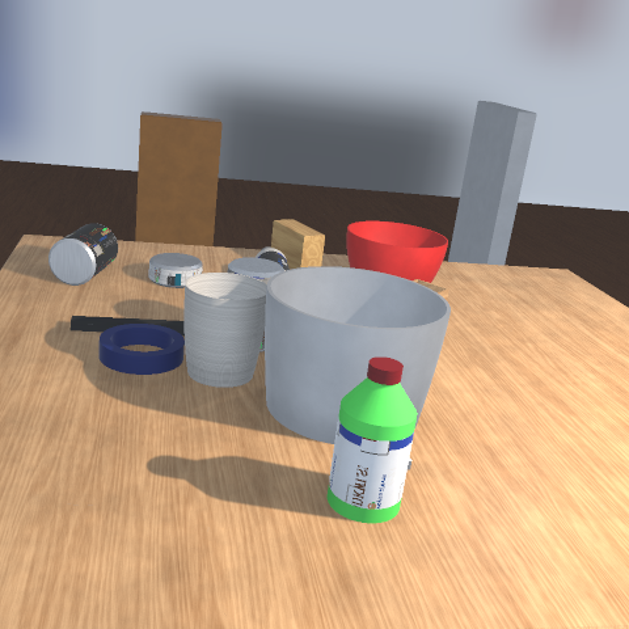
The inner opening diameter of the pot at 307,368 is 19 cm.
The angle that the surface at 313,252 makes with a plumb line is 0°.
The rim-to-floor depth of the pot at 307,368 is 13 cm.
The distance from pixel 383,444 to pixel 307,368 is 15 cm.
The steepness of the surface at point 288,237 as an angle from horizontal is 89°.
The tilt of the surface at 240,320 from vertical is 2°.
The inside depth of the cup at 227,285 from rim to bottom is 11 cm.
